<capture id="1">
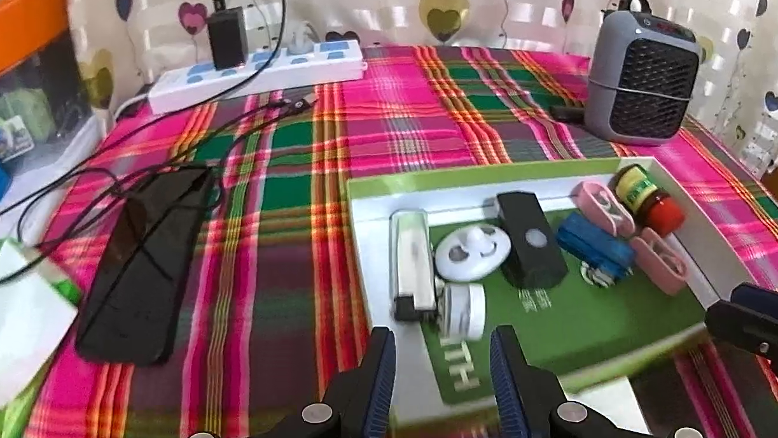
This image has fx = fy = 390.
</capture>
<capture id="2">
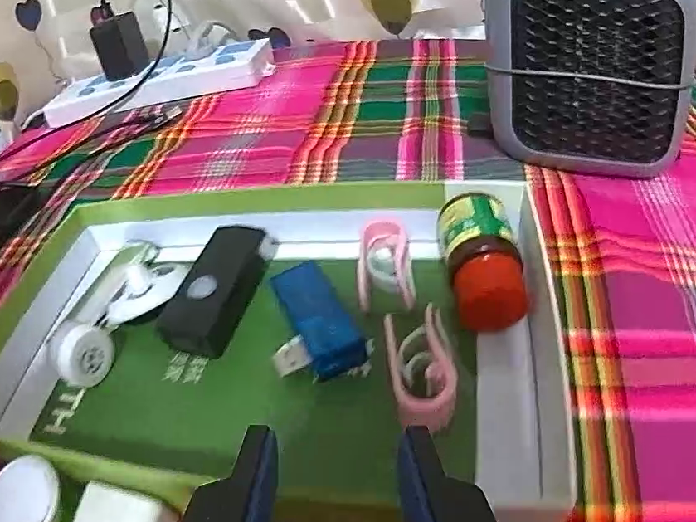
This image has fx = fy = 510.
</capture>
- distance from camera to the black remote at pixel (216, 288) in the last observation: 21.1 cm
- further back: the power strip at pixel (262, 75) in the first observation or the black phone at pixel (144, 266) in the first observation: the power strip
